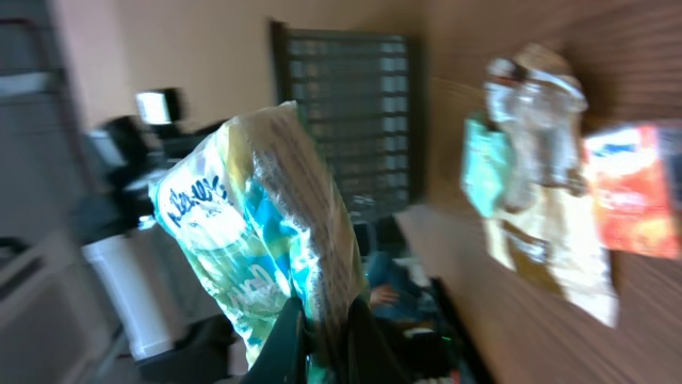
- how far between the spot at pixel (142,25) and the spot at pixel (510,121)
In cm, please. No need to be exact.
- approx. 110 centimetres
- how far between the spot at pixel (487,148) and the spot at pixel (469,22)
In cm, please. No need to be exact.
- approx. 20 centimetres
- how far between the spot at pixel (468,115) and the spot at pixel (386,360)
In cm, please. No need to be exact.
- approx. 47 centimetres
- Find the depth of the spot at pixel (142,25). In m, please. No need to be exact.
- approx. 1.01 metres
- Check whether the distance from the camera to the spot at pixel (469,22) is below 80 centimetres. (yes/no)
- yes
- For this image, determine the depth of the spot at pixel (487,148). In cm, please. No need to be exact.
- approx. 36 centimetres
